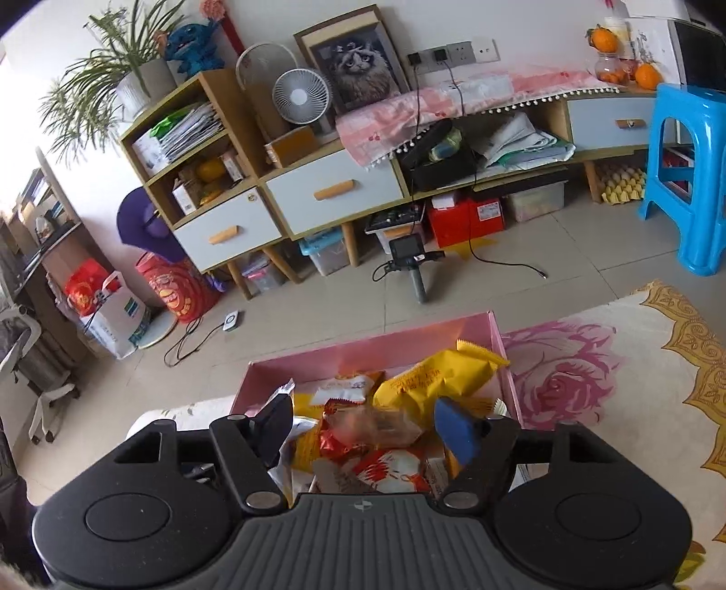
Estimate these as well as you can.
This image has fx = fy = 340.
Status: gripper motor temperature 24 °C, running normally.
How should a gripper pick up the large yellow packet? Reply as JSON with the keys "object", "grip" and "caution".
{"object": "large yellow packet", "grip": "pinch it gently from above", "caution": "avoid squeezing hard, as the wrapper could tear or the contents could be crushed"}
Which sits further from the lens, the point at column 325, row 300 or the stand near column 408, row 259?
the point at column 325, row 300
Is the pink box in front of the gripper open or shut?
Open
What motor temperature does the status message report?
24 °C
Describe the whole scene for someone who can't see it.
A black gripper is held over a container of wrapped packets on a table with a decorated cover. Behind it is a tiled room with a long low cabinet along the wall, holding a fan, a framed animal picture and assorted household items. A leafy potted plant sits on top of a shelf unit to the left, and a plastic stool stands on the right.
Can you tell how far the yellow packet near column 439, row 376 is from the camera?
24.0 centimeters
